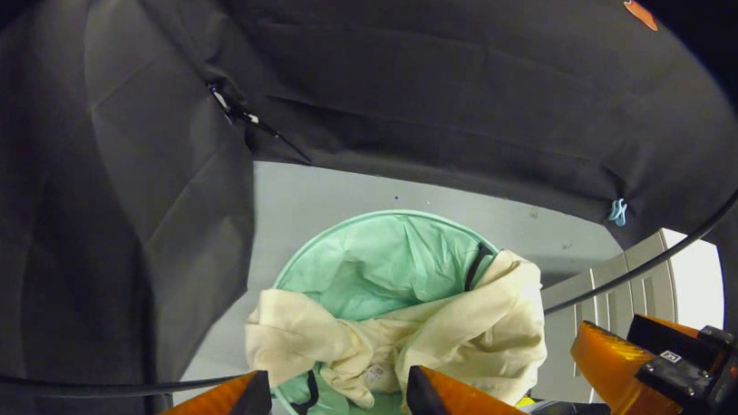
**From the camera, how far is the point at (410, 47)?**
Roughly 59.5 centimetres

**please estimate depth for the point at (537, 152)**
Roughly 86.0 centimetres

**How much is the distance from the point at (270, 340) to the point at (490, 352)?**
Roughly 34.2 centimetres

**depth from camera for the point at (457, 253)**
Roughly 48.4 centimetres

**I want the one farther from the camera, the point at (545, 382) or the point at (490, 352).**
The point at (545, 382)

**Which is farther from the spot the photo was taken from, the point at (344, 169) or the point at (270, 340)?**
The point at (344, 169)

